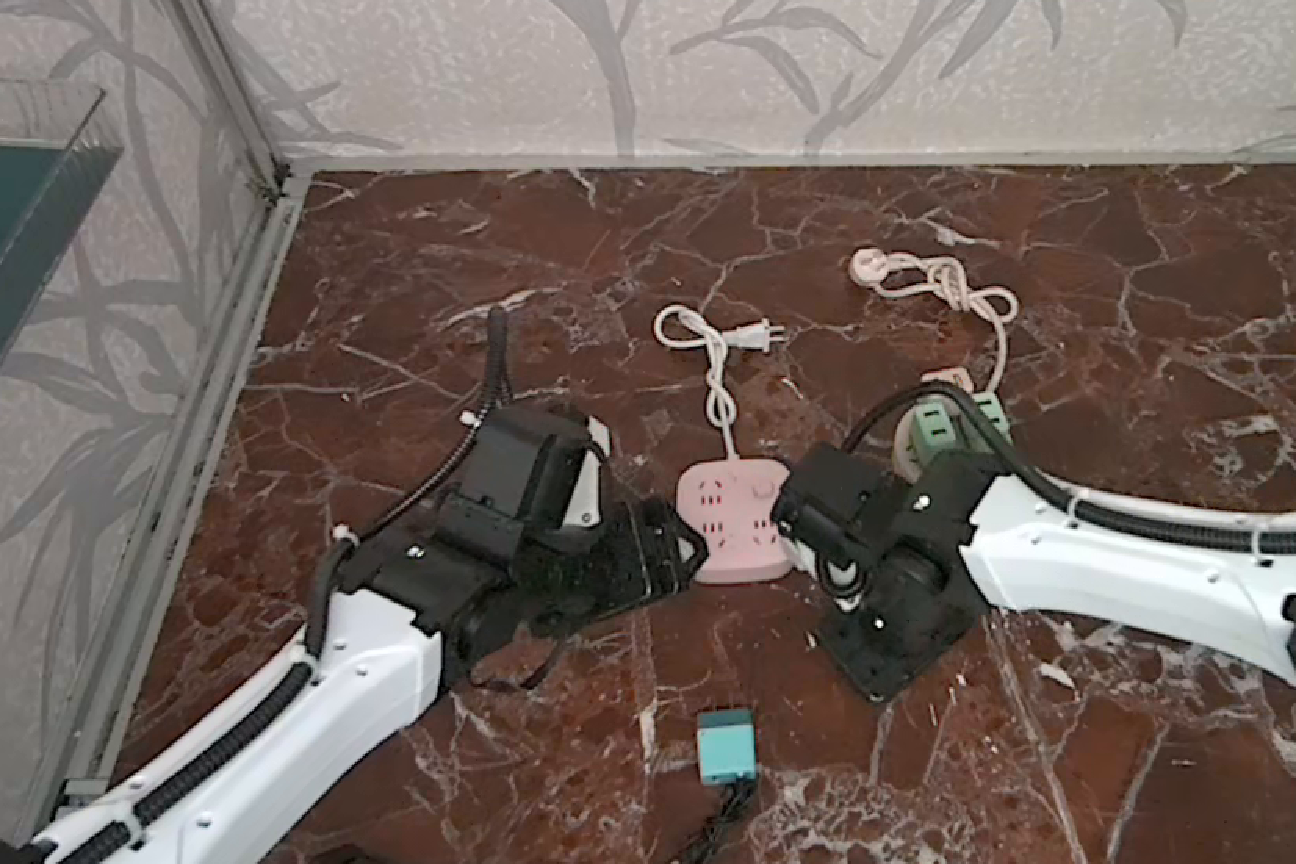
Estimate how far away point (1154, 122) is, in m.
1.254
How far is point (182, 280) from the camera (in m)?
1.129
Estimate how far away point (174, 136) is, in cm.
111.5
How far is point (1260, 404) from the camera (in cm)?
105.5
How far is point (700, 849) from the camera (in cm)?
80.1
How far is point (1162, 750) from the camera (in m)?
0.854
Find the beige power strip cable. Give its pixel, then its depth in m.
(888, 271), 1.126 m
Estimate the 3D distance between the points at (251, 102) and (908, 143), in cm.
69.8
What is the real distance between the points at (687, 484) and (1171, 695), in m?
0.413
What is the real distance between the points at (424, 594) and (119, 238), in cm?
62.3
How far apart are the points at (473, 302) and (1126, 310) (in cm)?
63.6
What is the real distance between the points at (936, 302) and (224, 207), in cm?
75.3
